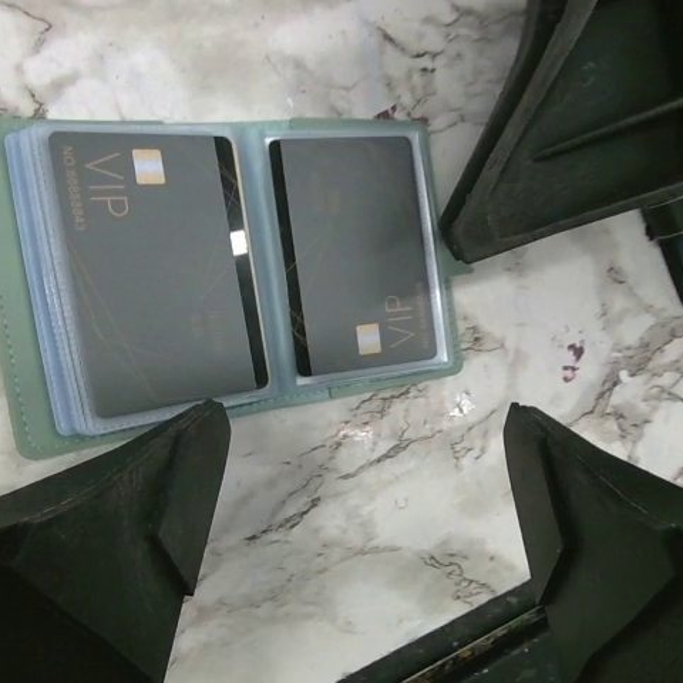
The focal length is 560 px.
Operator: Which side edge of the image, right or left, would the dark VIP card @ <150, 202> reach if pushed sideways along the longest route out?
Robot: right
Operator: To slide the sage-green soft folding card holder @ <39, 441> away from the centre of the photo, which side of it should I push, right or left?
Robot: right
